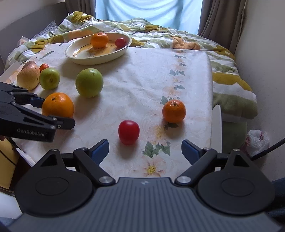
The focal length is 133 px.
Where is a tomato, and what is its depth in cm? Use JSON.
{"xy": [128, 132], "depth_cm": 16.9}
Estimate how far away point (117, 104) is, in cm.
22.5
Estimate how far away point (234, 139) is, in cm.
47.3
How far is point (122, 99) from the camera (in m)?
0.234
